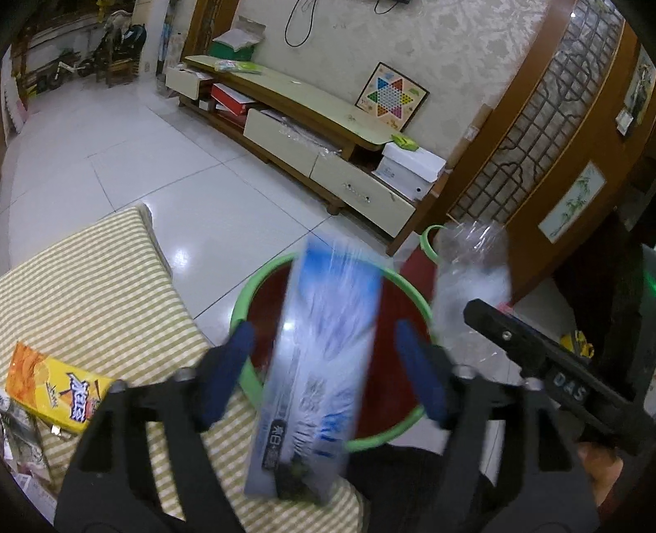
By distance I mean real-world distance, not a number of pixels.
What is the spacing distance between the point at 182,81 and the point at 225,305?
4.736 feet

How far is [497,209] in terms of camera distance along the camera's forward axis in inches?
41.84

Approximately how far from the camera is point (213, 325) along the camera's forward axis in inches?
26.74

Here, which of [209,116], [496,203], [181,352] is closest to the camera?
[181,352]

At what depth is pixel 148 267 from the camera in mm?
242

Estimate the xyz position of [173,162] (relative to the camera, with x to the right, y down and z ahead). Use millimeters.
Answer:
(-768, -508, 1016)

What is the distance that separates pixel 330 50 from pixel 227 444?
1.635 meters

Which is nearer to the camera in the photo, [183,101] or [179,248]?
[179,248]

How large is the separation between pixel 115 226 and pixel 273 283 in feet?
0.772

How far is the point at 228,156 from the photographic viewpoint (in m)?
1.190

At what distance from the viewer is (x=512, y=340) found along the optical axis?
0.378 ft

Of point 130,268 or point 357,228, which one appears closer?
point 130,268

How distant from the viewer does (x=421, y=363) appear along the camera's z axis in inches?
3.42

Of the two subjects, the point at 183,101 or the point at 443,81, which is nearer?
the point at 443,81

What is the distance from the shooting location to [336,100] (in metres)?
1.143

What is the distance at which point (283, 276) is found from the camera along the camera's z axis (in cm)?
30.3

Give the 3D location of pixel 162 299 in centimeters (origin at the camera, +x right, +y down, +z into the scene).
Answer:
(-17.7, 3.7, 22.9)

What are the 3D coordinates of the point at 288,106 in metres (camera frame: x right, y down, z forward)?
(-0.179, -0.724, 0.978)

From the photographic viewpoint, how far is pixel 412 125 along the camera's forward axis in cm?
111.3

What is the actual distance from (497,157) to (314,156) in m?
0.875

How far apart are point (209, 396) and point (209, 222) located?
3.113ft

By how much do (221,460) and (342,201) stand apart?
109.0 cm

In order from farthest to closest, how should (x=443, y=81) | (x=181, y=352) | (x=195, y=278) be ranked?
(x=443, y=81)
(x=195, y=278)
(x=181, y=352)
